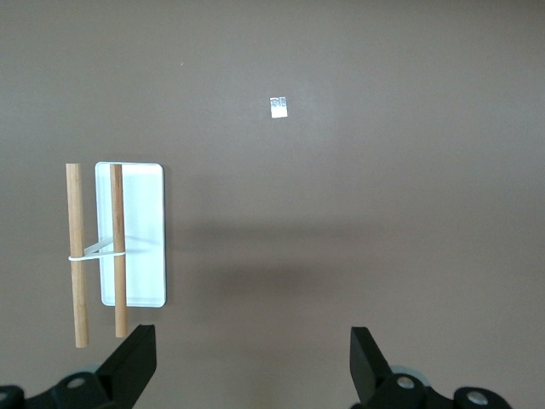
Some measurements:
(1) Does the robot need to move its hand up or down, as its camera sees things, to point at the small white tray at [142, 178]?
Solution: Up, as the camera sees it.
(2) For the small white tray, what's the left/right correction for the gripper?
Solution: It's 0.202 m to the left.
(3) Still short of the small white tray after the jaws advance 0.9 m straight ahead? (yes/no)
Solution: no
